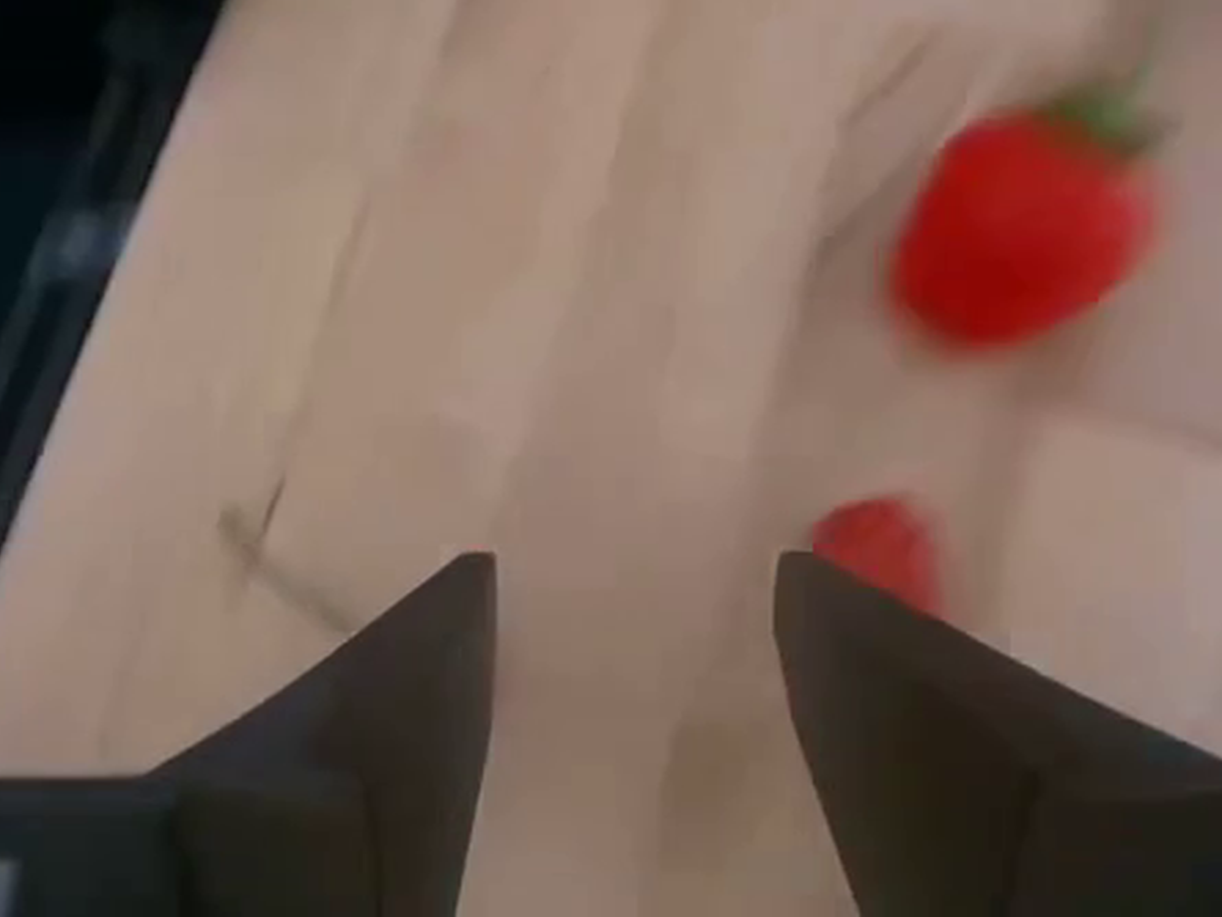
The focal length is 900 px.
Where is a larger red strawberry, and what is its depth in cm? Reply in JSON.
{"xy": [1025, 240], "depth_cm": 15.3}
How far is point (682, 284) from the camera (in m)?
0.19
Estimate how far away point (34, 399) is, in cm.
19.9
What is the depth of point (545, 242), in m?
0.19
